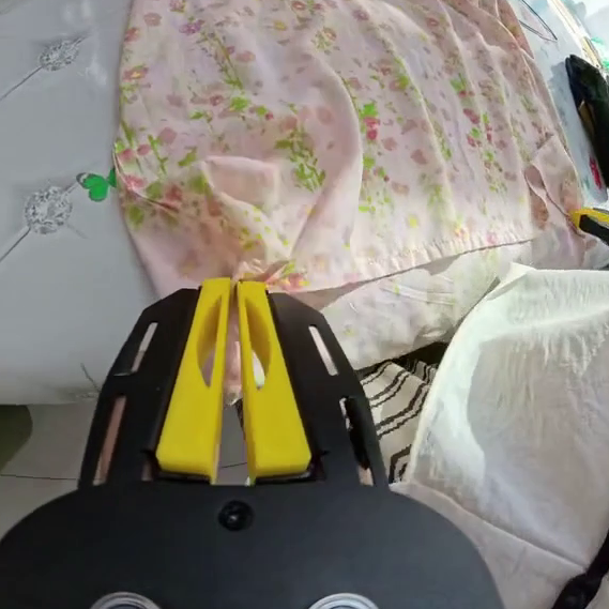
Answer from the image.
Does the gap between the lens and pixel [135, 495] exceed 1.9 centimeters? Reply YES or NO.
YES

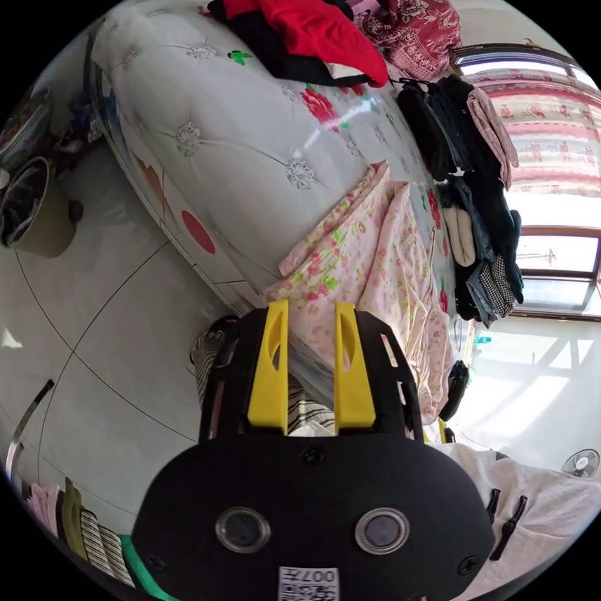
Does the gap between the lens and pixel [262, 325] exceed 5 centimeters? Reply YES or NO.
YES

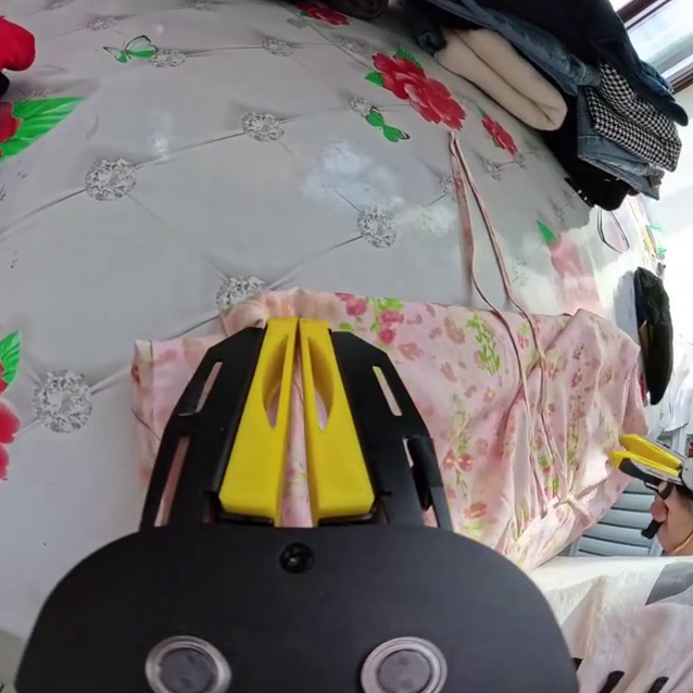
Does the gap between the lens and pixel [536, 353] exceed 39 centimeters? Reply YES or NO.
NO

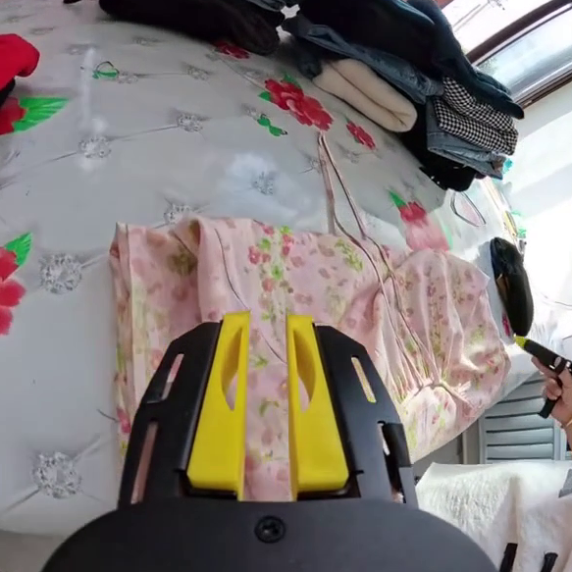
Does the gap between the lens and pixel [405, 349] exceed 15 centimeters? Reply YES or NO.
YES

